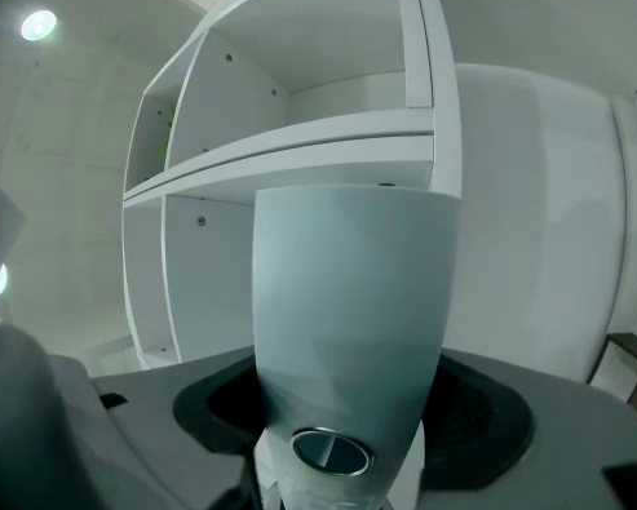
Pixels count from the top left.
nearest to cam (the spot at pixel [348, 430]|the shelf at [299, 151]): spot at pixel [348, 430]
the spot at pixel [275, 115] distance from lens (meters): 0.371
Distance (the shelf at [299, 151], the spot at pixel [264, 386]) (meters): 0.130
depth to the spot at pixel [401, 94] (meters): 0.278
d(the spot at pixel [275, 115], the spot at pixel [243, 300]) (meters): 0.392
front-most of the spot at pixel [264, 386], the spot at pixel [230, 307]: spot at pixel [264, 386]
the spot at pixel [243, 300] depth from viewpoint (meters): 0.370
